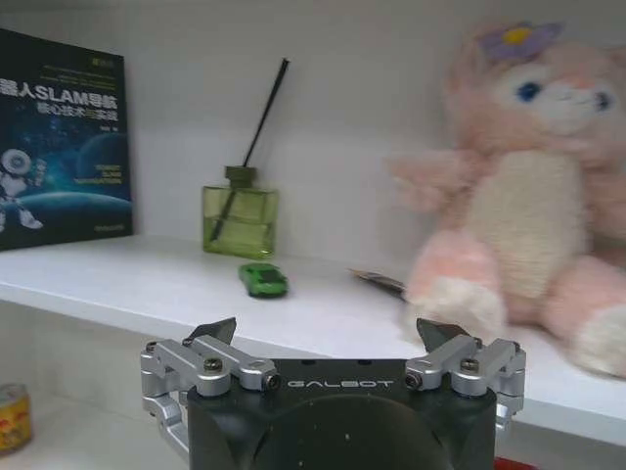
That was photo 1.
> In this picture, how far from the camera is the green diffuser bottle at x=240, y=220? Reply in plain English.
About 49.5 centimeters.
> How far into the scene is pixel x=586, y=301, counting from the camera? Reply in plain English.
Around 27.6 centimeters.
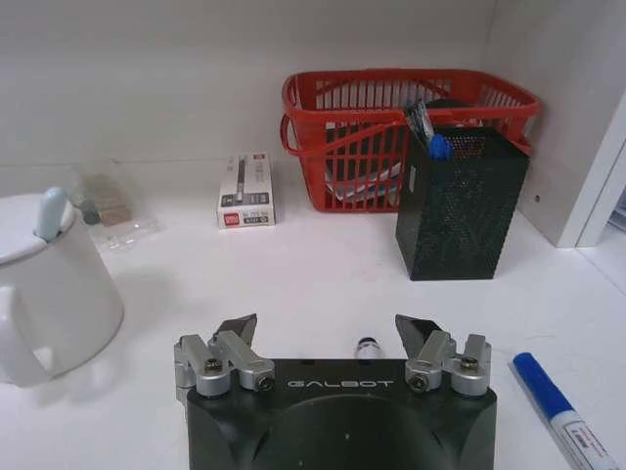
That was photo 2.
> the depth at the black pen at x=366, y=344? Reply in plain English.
That's 26.3 centimeters.
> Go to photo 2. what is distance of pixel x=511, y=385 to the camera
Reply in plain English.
It's 24.2 centimeters away.
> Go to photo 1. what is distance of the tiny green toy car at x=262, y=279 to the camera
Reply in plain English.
Roughly 36.4 centimeters.
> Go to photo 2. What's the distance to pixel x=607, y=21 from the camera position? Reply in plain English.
The depth is 29.5 centimeters.
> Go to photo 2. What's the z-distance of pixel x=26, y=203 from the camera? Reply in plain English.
It's roughly 24.5 centimeters from the lens.
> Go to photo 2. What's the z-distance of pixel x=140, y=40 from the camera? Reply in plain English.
That's 45.6 centimeters.
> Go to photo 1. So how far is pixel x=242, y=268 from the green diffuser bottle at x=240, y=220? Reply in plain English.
~11.9 centimeters
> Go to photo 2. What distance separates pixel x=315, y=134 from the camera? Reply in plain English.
35.4 centimeters, roughly.
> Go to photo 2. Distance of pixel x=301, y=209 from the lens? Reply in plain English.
About 42.7 centimeters.
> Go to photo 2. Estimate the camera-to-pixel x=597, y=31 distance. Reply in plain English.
30.5 centimeters or so.
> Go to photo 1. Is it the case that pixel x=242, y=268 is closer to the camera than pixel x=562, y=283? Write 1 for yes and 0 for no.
0
